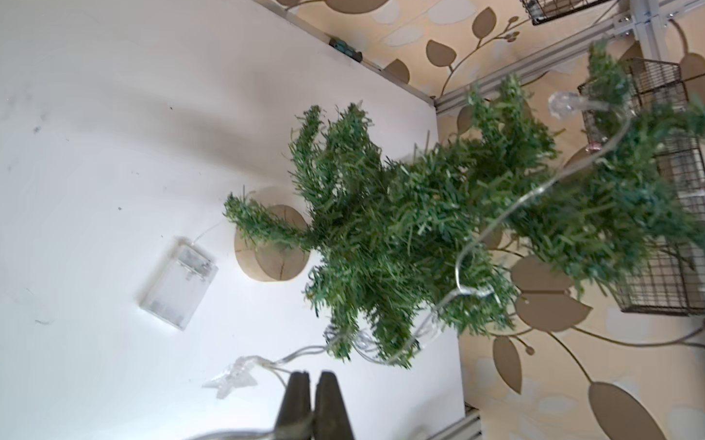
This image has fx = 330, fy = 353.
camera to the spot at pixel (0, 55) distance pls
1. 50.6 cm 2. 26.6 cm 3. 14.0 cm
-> 2. 26.6 cm
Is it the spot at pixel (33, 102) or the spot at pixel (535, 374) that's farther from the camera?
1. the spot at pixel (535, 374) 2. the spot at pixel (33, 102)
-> 1. the spot at pixel (535, 374)
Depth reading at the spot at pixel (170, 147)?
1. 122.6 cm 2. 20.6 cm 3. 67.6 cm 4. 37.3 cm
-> 4. 37.3 cm
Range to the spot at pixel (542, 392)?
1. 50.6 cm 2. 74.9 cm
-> 2. 74.9 cm
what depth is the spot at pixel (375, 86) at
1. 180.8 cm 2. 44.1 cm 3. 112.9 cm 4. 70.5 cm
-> 4. 70.5 cm
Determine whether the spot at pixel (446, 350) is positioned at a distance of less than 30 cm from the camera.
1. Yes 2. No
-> 2. No
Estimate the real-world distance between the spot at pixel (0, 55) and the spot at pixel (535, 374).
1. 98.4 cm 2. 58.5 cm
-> 1. 98.4 cm
